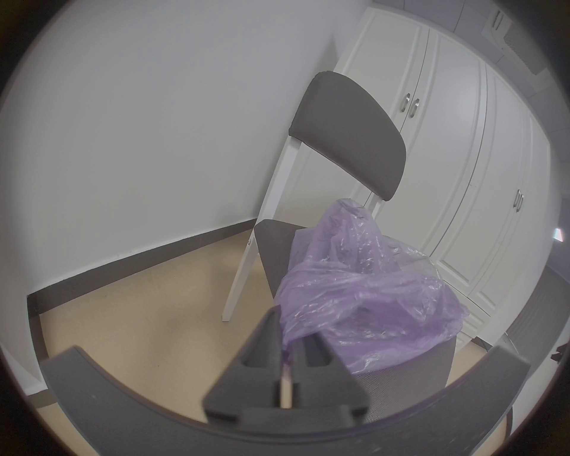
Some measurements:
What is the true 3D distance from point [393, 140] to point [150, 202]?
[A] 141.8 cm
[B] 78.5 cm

B

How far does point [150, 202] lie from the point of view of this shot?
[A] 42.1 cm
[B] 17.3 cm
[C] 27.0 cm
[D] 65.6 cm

A

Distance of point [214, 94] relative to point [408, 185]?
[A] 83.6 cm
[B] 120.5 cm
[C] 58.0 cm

A

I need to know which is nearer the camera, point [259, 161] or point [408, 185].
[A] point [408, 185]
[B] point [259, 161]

A

